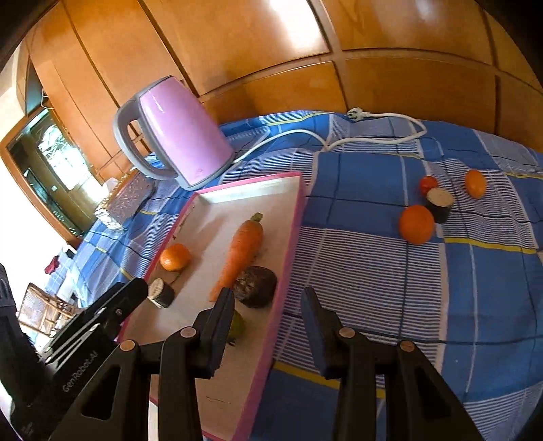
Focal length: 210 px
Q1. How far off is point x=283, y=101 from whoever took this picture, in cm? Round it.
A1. 41 centimetres

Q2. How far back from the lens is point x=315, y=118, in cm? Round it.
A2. 39 centimetres

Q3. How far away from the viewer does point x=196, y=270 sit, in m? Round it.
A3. 0.25 metres

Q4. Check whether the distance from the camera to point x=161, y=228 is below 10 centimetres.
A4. no

